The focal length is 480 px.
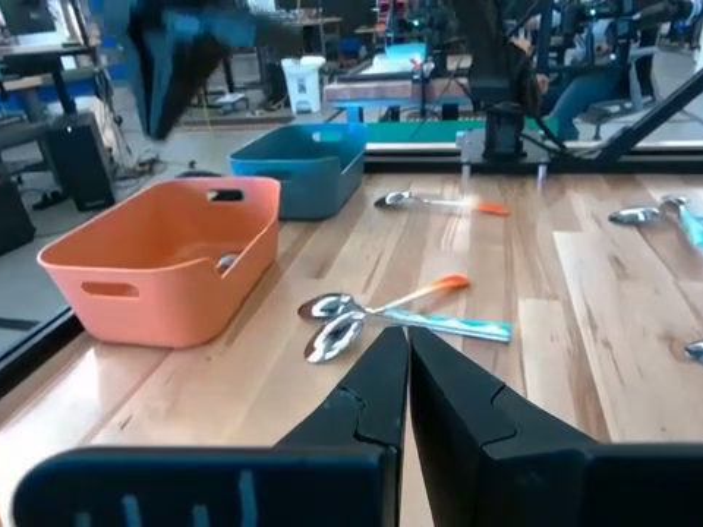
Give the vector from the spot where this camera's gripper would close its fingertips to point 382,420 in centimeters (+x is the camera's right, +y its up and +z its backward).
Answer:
(-0.9, -0.1, 4.6)

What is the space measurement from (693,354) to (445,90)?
1.509 m

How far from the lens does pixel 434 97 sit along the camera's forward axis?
5.572 feet

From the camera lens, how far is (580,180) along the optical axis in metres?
0.649

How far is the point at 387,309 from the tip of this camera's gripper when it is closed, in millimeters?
294

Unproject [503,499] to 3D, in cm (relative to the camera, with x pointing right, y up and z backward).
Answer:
(1.7, -2.7, -5.3)

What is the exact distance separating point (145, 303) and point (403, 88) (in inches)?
61.48

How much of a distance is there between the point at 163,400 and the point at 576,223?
455mm

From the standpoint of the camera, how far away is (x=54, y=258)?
1.240 feet

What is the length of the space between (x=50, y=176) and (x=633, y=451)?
4.316 meters

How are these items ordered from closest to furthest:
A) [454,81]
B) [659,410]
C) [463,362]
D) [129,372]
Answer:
[463,362] → [659,410] → [129,372] → [454,81]

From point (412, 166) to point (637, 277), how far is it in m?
0.395

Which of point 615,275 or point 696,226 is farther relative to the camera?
point 696,226

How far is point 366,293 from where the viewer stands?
1.412 ft

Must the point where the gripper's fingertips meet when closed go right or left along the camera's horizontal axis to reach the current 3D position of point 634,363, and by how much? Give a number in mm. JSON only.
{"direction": "right", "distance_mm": 183}

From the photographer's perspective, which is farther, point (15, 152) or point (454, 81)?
point (15, 152)

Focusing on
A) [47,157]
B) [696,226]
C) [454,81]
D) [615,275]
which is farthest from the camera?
[47,157]

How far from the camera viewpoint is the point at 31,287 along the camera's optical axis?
2301 mm

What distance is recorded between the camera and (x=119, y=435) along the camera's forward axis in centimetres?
30.1

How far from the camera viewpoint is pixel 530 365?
0.328 metres

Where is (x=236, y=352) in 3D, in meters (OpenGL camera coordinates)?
(-0.089, -0.069, -0.369)

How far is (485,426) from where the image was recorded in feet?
0.202

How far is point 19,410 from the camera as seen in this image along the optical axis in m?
0.329

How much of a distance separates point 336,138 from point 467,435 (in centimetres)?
70.1

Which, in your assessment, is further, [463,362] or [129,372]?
[129,372]

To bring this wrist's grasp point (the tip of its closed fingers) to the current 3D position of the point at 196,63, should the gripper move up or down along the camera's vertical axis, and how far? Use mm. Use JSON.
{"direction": "up", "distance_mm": 153}

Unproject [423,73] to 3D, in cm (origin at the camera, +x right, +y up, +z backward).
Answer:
(26.2, 68.2, -170.1)
